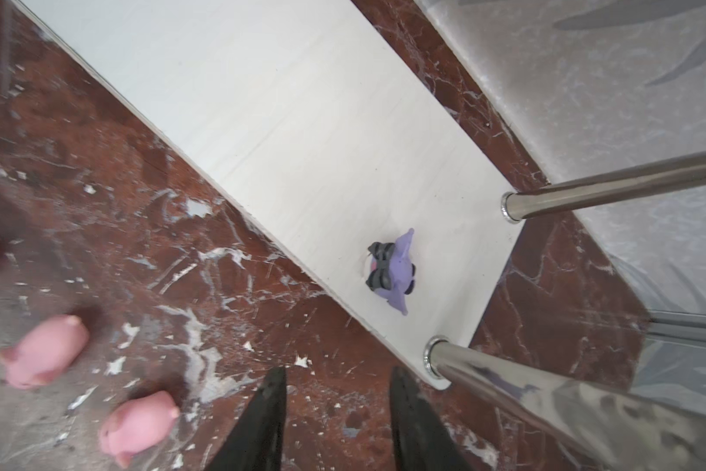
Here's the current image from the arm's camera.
**Reading the picture downward from its upper edge, which comes last, the chrome post at <543, 200> or the purple big-headed figurine at <390, 281>?**
The purple big-headed figurine

**Which direction, left or right, in the image should the pig at <48, 348> be carried to place it onto the purple big-headed figurine at <390, 281>?**
Right

**If I tell someone standing where the camera is to look left of the purple big-headed figurine at <390, 281> to find the pig at <48, 348>, is that correct advice?**
Yes

